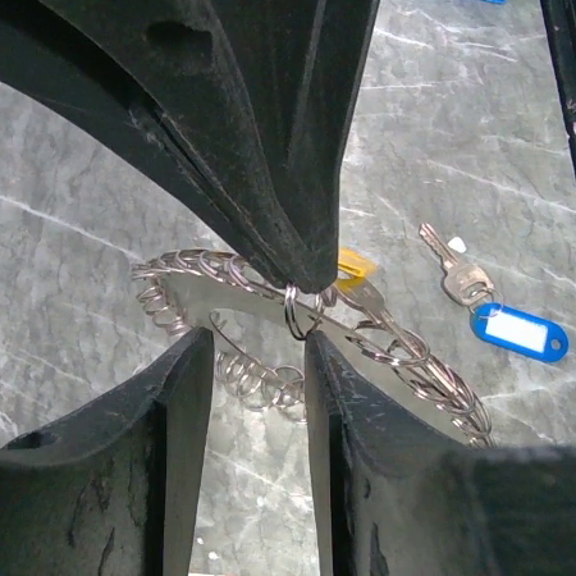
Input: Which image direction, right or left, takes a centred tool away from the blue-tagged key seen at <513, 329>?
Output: left
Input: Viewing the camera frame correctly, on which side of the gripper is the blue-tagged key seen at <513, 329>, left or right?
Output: right
